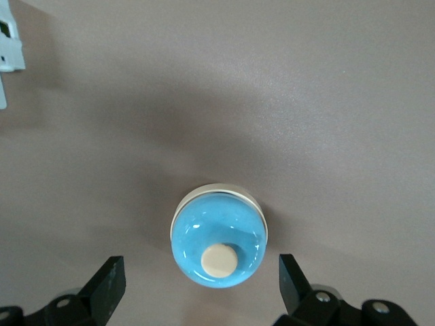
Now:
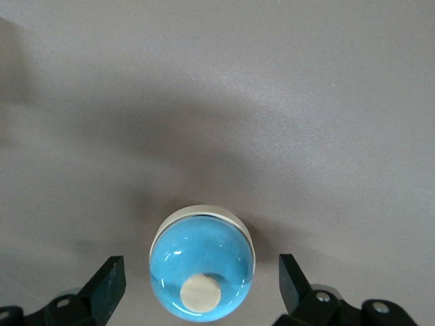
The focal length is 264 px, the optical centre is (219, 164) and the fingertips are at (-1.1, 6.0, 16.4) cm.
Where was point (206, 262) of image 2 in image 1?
[224, 233]
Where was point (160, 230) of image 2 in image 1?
[179, 207]
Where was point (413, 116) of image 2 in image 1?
[420, 101]
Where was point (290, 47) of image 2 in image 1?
[304, 35]
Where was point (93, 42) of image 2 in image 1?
[119, 30]
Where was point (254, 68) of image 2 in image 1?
[269, 56]
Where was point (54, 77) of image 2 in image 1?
[83, 64]
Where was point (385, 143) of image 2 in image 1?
[392, 127]
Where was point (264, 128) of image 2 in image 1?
[277, 112]
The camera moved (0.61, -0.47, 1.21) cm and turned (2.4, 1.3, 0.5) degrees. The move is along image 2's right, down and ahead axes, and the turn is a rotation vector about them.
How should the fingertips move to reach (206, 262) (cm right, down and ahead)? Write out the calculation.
In image 1: (224, 233)
Lens distortion: small
With the camera's turn undone = (224, 233) rotated by (-2.4, -1.3, -0.5) degrees = (219, 245)
Disparity in y = 245 − 262 = -17 px
Pixels from centre = 245 − 164 = 81 px
Depth = (focal length × move down − pixels from centre × move ahead) / disparity = (264 × (-0.47) − 81 × 1.21) / (-17) = (-124.08 − 98.01) / (-17) = -222.09 / (-17) = 13.1 cm
Right of the camera = (x − centre x) × depth / focal length = (206 − 219) × 13.1 / 264 = -0.6 cm
Down from the camera = (y − centre y) × depth / focal length = (262 − 164) × 13.1 / 264 = 4.9 cm
Offset = (right, down, depth) − fingertips = (-0.6, 4.9, 13.1) − (-1.1, 6.0, 16.4) = (0.5, -1.1, -3.3) cm
Between the fingers? maybe
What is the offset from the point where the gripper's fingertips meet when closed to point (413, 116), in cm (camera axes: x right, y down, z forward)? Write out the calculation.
In image 1: (420, 101)
Lens distortion: small
With the camera's turn undone = (420, 101) rotated by (-2.4, -1.3, -0.5) degrees = (408, 112)
Disparity in x = 408 − 413 = -5 px, too small to triangulate
Estimated depth ≈ 15.3 cm
Right of the camera ≈ 11.4 cm
Down from the camera ≈ -2.8 cm
Offset = (right, down, depth) − fingertips = (11.4, -2.8, 15.3) − (-1.1, 6.0, 16.4) = (12.5, -8.8, -1.1) cm
Between the fingers? no
